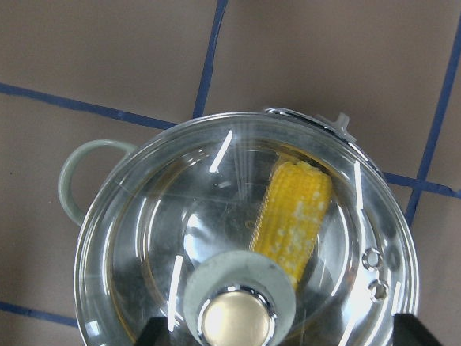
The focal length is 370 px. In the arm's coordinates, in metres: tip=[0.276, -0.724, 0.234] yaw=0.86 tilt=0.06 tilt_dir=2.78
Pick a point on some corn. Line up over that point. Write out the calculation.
Corn: at (298, 195)
Spot straight below the gripper: (274, 284)
Error right in the image ≈ 0.023 m
Error up in the image ≈ 0.045 m
Image right, in the arm's axes = (cos(yaw), sin(yaw)) = (cos(0.86), sin(0.86)) = (0.652, 0.758)
Image up, in the arm's axes = (-sin(yaw), cos(yaw)) = (-0.758, 0.652)
Move = error right * image right + error up * image up = 0.023 * (0.652, 0.758) + 0.045 * (-0.758, 0.652) = (-0.019, 0.047) m
New position = tip + move = (0.276, -0.724) + (-0.019, 0.047) = (0.257, -0.677) m
Distance to move = sqrt((-0.019)^2 + 0.047^2) = 0.051 m
Lined up before the move (within 0.02 m)? 0.051 >= 0.02, so no
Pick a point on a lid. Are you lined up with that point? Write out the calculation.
Lid: at (175, 225)
Spot straight below the gripper: (274, 284)
Error right in the image ≈ -0.086 m
Error up in the image ≈ 0.017 m
Image right, in the arm's axes = (cos(yaw), sin(yaw)) = (cos(0.86), sin(0.86)) = (0.652, 0.758)
Image up, in the arm's axes = (-sin(yaw), cos(yaw)) = (-0.758, 0.652)
Move = error right * image right + error up * image up = -0.086 * (0.652, 0.758) + 0.017 * (-0.758, 0.652) = (-0.069, -0.054) m
New position = tip + move = (0.276, -0.724) + (-0.069, -0.054) = (0.207, -0.778) m
Distance to move = sqrt((-0.069)^2 + (-0.054)^2) = 0.088 m
Lined up (within 0.02 m)? 0.088 >= 0.02, so no
